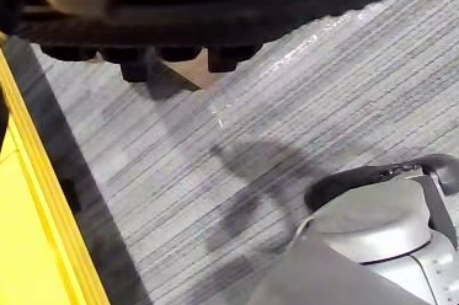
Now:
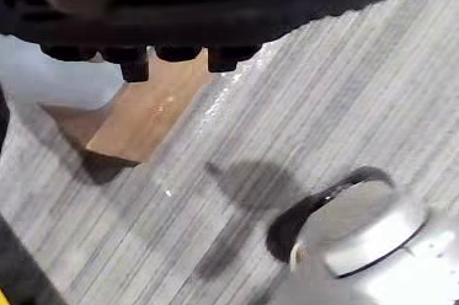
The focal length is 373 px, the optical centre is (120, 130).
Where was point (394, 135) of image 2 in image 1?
out of view
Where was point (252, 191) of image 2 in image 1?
[310, 143]
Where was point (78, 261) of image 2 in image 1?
[120, 161]
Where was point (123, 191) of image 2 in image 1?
[177, 111]
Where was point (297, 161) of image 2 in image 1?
[368, 126]
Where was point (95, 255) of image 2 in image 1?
[137, 161]
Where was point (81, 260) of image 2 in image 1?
[123, 161]
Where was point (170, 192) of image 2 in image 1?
[223, 124]
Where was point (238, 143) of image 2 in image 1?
[311, 93]
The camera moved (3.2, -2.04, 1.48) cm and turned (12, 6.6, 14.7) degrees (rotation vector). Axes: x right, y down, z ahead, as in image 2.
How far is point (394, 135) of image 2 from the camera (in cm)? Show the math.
In image 1: out of view, so can't triangulate
Depth by eye ≈ 55.4 cm
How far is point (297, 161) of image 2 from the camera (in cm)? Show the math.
In image 1: (368, 126)
Lens distortion: small
With the camera's turn undone = (368, 126) rotated by (-12, -6.6, -14.7) degrees = (312, 148)
Disparity in x = 312 - 297 = 15 px
Pixels from centre = 312 - 120 = 192 px
Depth = (focal length · move right - pixels from centre · move ahead) / disparity = (373 · 3.2 - 192 · 1.48) / 15 = (1193.6 - 284.16) / 15 = 909.44 / 15 = 60.6 cm
